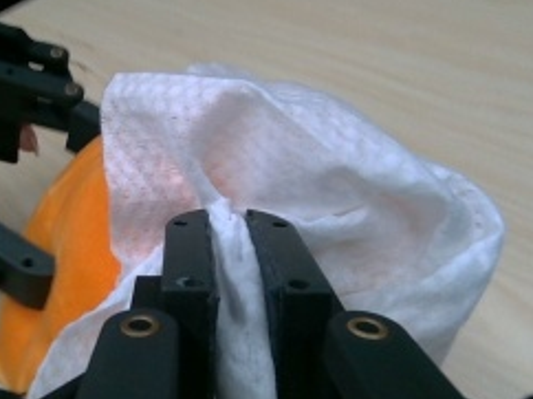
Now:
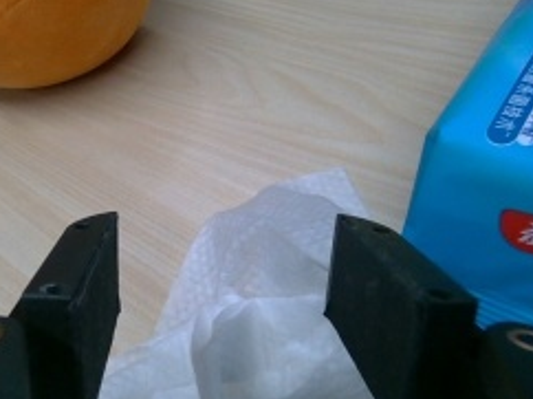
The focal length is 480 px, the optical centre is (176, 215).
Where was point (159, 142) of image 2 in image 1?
hidden
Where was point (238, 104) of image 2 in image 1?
hidden
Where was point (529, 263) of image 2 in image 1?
out of view
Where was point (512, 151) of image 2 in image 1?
out of view
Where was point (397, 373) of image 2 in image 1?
on the gripper
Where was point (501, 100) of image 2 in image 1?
out of view
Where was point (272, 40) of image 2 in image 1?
hidden
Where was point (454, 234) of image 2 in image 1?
out of view
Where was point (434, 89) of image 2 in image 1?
out of view
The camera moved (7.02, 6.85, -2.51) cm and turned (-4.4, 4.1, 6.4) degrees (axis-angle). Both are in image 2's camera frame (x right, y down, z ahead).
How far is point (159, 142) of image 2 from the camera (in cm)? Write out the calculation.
In image 1: hidden, so can't triangulate
Estimated depth: about 22.3 cm
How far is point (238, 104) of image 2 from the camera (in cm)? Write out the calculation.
In image 1: hidden, so can't triangulate
Estimated depth: about 22.6 cm
